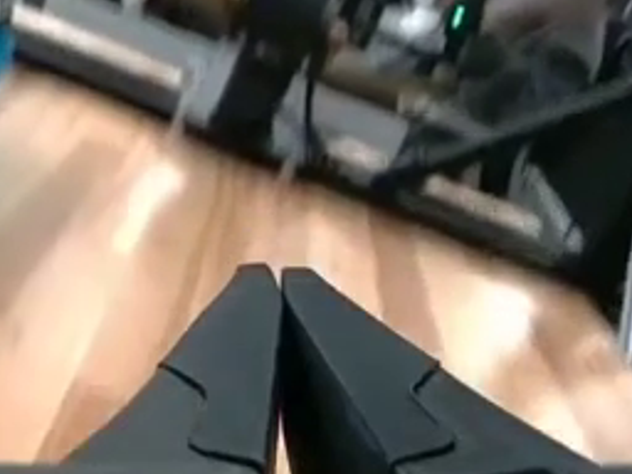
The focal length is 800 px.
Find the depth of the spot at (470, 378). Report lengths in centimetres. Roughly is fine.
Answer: It's about 55 centimetres away.
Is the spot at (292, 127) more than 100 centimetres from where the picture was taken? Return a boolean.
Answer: False
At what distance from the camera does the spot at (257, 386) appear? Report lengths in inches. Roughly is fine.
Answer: Roughly 3 inches.
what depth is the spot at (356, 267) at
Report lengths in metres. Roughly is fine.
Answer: Its depth is about 0.62 metres.
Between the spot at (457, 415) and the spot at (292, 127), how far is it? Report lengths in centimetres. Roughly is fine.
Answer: Just about 70 centimetres.
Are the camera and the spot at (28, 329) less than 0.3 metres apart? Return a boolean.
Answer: False
